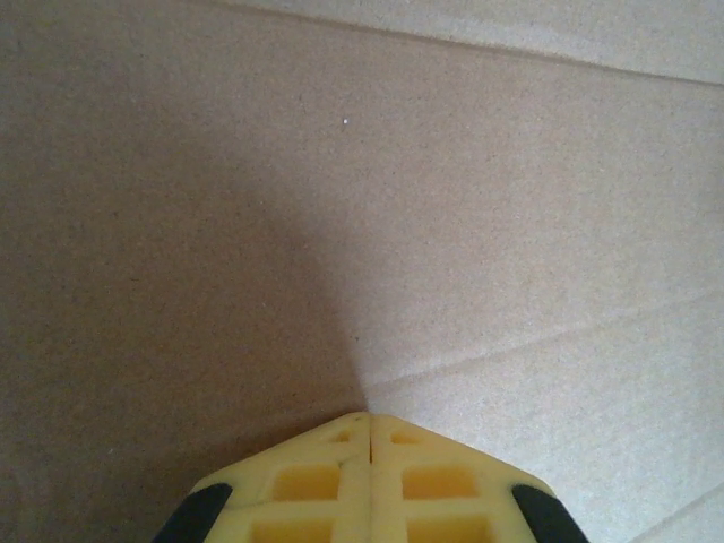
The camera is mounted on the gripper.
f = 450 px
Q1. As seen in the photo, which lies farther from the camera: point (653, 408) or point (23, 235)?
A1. point (653, 408)

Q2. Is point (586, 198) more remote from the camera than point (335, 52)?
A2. yes

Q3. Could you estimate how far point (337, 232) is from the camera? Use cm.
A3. 8.8

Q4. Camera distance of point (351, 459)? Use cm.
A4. 7.2

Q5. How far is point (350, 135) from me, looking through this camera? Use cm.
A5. 8.6

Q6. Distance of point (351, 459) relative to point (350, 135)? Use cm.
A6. 5.8

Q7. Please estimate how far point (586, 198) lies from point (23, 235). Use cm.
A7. 13.2

